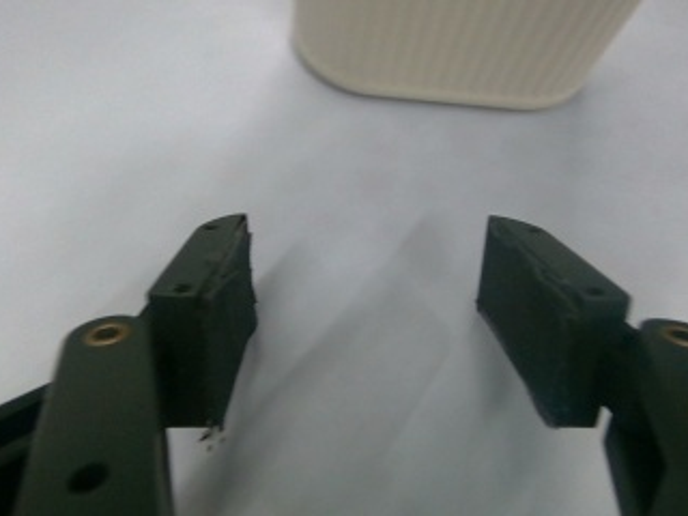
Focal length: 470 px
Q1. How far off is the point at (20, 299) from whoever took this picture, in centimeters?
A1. The depth is 11.1 cm.

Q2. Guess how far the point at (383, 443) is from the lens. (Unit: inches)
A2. The point at (383, 443) sits about 4.1 in away.

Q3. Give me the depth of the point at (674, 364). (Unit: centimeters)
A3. Roughly 6.4 cm from the viewpoint.

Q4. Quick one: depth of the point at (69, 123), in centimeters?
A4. 13.4 cm.

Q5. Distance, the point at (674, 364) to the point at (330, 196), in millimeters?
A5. Straight line: 90 mm.

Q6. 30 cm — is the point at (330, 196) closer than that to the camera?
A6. Yep

